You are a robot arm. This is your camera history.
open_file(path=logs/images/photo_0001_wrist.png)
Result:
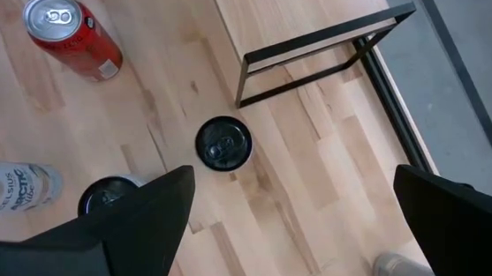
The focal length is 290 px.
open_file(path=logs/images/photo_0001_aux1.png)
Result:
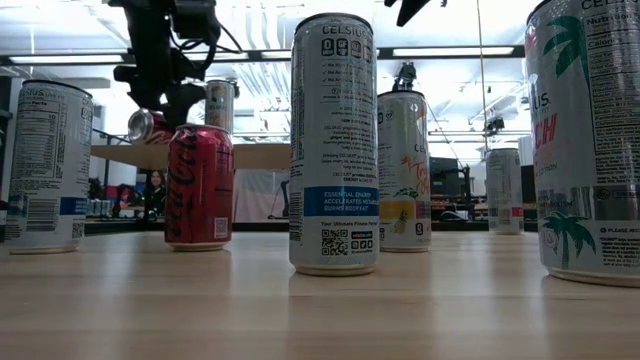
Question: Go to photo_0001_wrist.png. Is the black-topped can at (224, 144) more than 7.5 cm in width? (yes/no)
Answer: No.

